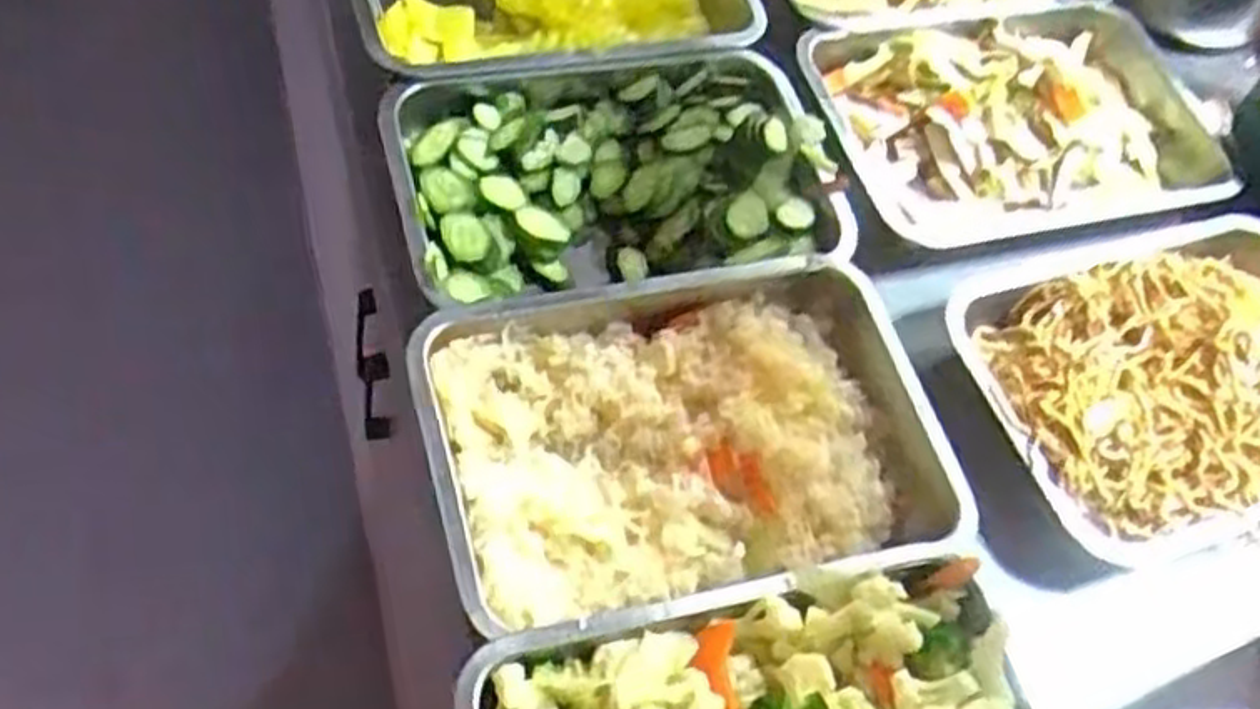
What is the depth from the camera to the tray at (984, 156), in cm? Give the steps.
Edge pixels: (798, 46), (1236, 194)
Real span across the view ≈ 34.8 cm
Span in the image = √((1236 - 798)² + (194 - 46)²) = 462 px
Focal length ≈ 1080 px
Depth = focal length · real span / span in the image = 1080 · 34.8 / 462 = 81.4 cm
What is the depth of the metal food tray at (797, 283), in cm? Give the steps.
Edge pixels: (432, 490), (924, 386)
Real span across the view ≈ 30.3 cm
Span in the image = √((924 - 432)² + (490 - 386)²) = 503 px
Depth = focal length · real span / span in the image = 1080 · 30.3 / 503 = 65.1 cm
